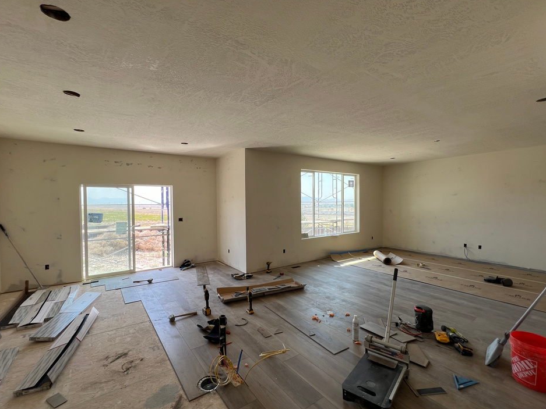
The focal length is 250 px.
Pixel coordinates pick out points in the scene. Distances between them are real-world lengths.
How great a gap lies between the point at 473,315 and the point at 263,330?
2.81 meters

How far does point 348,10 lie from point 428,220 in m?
7.02

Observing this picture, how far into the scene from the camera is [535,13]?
1.47 meters

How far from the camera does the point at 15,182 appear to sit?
4287mm

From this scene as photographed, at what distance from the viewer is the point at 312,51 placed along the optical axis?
5.99 feet

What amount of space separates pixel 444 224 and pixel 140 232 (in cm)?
770

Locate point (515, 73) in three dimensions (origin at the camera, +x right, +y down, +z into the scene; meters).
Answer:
(2.11, -1.14, 2.16)

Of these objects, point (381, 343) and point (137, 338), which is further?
point (137, 338)

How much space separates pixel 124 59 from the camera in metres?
1.89

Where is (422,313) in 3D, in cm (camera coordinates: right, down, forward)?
(176, 129, 289)

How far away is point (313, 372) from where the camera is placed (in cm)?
220

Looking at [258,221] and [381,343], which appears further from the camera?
[258,221]

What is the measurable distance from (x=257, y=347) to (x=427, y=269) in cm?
464

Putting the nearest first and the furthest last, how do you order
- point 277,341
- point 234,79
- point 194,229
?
point 234,79
point 277,341
point 194,229

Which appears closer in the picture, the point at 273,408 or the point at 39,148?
the point at 273,408

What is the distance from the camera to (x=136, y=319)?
324 cm

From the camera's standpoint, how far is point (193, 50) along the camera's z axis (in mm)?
1796

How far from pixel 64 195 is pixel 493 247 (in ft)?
30.6

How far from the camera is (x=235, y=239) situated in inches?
221

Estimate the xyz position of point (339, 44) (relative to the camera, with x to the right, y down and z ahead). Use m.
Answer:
(0.47, -1.13, 1.75)

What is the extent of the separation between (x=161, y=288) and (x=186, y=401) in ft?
9.15

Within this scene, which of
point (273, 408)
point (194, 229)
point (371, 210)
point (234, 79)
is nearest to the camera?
point (273, 408)

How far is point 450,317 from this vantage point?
3209mm
